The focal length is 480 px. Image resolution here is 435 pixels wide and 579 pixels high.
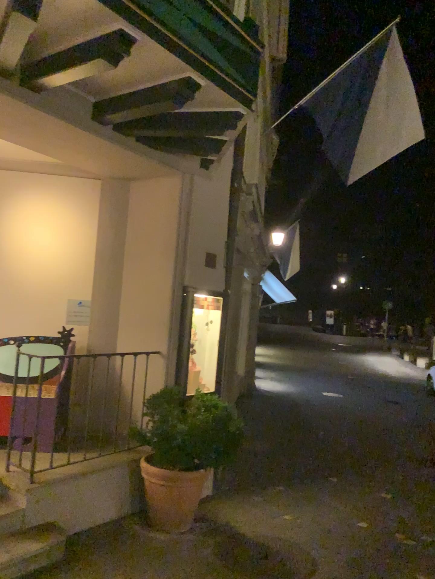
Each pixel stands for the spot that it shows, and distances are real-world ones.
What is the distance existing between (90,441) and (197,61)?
129 inches

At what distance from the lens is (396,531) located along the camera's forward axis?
4.03 m

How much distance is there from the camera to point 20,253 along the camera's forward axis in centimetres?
476

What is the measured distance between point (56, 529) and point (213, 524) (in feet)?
4.00

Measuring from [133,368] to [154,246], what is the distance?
1.12m

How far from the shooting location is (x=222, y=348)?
4.75 m

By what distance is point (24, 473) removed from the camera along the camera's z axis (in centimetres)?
338

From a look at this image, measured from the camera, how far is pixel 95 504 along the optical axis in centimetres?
362

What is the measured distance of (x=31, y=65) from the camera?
279 cm

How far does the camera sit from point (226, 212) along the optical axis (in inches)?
187

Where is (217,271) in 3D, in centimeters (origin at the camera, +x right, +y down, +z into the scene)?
(1, -11, 465)

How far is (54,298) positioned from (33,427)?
1309 millimetres

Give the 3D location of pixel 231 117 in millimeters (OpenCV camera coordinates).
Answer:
(103, -1176, 3418)

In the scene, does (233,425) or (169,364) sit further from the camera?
(169,364)

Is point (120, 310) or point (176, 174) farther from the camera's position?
point (120, 310)

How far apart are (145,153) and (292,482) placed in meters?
3.56

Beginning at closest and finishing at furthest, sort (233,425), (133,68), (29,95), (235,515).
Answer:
(133,68), (29,95), (233,425), (235,515)

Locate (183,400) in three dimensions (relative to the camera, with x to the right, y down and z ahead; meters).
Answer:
(-0.27, 0.96, 3.93)

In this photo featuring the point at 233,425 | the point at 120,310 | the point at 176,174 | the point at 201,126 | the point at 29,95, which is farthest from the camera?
the point at 120,310

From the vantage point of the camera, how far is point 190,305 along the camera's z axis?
14.3ft

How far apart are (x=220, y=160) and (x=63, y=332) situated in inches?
87.8

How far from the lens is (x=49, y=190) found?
4.79 metres
